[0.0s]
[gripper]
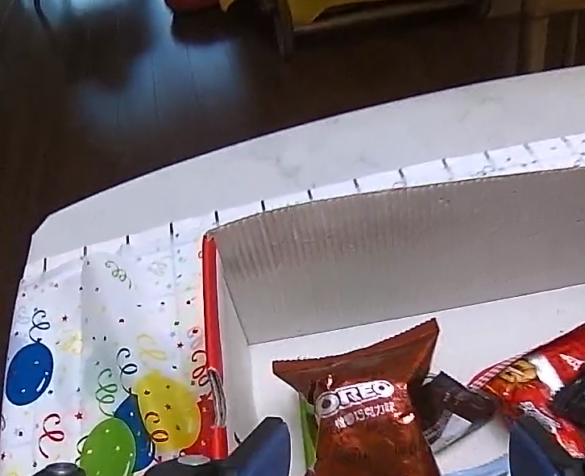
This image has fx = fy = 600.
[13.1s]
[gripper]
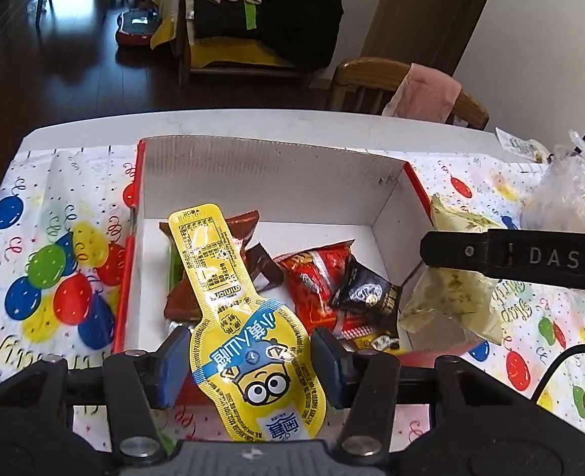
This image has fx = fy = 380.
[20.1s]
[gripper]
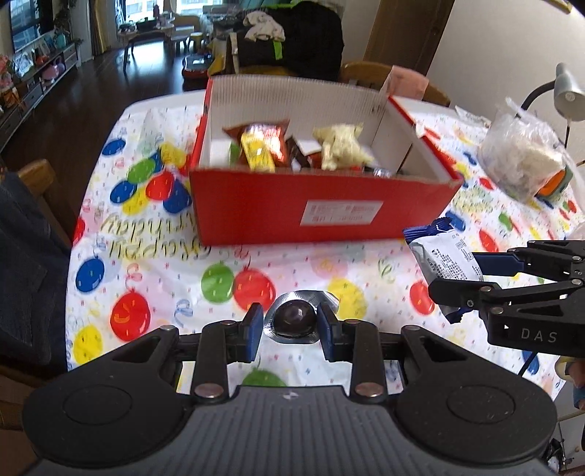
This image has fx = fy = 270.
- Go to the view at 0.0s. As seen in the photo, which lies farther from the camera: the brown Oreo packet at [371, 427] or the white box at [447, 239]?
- When the brown Oreo packet at [371, 427] and the white box at [447, 239] are compared by camera distance, the farther is the white box.
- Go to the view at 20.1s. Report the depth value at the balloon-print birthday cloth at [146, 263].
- The depth at the balloon-print birthday cloth at [146, 263] is 25.7 cm.
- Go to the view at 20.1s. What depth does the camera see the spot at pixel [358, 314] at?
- Relative to the camera, the spot at pixel [358, 314] sits at a depth of 26.4 cm.
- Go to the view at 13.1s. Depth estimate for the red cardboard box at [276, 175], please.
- From the lens, the red cardboard box at [276, 175] is about 38.2 cm away.
